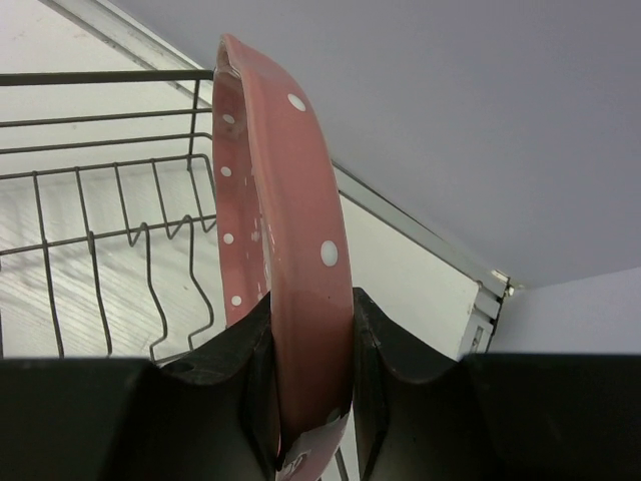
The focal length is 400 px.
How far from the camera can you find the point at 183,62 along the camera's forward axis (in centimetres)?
41.6

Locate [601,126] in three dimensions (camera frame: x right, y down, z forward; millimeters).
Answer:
(195, -77, 267)

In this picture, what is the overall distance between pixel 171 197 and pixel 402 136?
0.221m

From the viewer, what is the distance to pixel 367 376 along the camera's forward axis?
7.8 cm

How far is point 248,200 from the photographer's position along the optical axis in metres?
0.249

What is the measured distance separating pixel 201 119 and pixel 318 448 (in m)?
0.355

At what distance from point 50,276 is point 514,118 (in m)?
0.381

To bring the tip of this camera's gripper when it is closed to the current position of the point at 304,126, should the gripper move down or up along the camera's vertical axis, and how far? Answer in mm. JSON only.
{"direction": "up", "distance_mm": 53}

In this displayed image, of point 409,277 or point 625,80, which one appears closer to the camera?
point 625,80

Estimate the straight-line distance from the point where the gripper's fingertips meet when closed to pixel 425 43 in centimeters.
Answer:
21.9

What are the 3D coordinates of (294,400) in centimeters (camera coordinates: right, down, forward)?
(-0.6, 4.0, 9.8)

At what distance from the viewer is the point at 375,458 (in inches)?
2.84

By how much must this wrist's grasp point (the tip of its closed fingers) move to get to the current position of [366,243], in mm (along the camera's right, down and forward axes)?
(52, -16, 270)

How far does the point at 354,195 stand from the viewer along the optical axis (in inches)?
17.40

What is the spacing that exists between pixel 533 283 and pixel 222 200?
0.383 m

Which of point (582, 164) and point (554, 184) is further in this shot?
point (554, 184)

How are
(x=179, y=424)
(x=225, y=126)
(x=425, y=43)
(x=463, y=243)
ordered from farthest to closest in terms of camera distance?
(x=463, y=243)
(x=425, y=43)
(x=225, y=126)
(x=179, y=424)

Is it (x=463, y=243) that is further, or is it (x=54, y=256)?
(x=463, y=243)

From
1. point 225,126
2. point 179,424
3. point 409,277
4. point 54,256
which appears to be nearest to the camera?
point 179,424

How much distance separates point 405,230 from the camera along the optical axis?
0.451 meters

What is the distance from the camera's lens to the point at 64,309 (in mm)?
311

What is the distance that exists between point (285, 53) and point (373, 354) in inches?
13.00

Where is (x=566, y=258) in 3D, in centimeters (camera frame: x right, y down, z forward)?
(25.3, 1.9, 39.7)

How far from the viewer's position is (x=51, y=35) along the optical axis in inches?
14.62

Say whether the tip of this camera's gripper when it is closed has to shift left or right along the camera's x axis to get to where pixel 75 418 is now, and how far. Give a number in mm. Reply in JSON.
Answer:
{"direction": "left", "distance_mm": 19}

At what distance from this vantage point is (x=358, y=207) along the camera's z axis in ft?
1.407

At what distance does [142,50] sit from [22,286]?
0.838 feet
